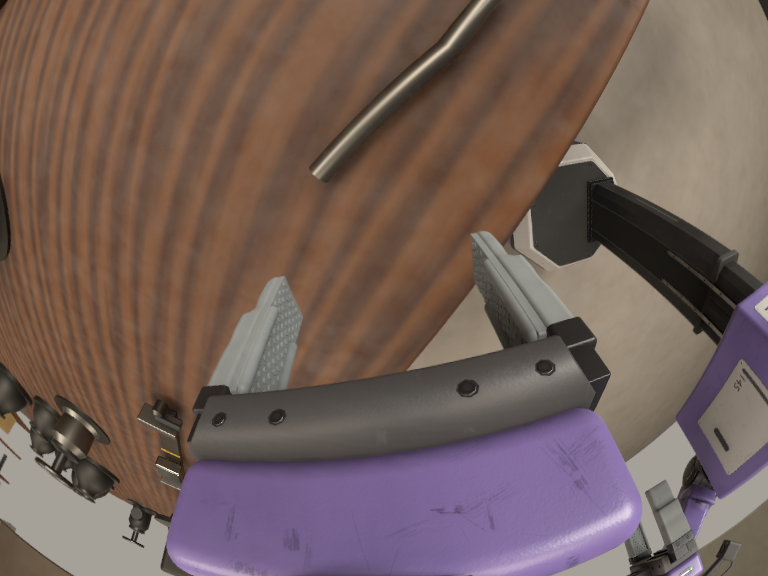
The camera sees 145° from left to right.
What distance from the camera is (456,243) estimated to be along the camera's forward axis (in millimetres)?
326

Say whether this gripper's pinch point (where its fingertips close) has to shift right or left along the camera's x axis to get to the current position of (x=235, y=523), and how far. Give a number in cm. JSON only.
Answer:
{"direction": "left", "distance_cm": 2.6}

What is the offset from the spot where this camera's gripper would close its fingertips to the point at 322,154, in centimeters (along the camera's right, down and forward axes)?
(-5.4, -11.6, 10.0)

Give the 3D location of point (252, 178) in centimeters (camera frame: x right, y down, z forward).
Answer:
(-13.5, -11.3, 27.8)

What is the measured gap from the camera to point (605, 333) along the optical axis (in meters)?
1.605

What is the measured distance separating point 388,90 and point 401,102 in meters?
0.016

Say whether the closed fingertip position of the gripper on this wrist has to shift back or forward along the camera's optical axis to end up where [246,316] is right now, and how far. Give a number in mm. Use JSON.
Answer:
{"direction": "back", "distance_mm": 31}

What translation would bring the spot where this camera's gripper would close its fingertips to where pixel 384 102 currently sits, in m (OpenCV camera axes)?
(0.002, -0.154, 0.074)

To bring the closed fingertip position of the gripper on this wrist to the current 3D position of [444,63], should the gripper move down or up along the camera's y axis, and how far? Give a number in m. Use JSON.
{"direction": "up", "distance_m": 0.190}

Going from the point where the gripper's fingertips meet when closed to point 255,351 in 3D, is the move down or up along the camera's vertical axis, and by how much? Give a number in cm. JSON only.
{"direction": "down", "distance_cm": 2.9}

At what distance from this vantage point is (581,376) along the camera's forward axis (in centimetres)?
5.2

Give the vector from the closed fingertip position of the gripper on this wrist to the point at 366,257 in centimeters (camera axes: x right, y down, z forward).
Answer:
(-1.8, -2.8, 17.9)

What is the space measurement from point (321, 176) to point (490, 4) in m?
0.231

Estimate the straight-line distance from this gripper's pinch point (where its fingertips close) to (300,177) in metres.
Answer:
0.185

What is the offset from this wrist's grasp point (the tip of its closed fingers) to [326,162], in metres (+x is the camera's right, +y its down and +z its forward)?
(-0.050, -0.108, 0.101)

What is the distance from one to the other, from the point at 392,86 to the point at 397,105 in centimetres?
1.8

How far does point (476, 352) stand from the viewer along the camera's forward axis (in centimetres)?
160.6

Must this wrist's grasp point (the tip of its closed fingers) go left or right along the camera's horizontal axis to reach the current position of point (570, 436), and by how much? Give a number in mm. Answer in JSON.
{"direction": "right", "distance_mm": 35}

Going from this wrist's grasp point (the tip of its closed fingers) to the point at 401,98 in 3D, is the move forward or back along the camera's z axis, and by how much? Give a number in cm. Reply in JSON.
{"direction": "forward", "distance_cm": 7.3}

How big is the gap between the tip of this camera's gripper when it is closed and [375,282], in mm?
197
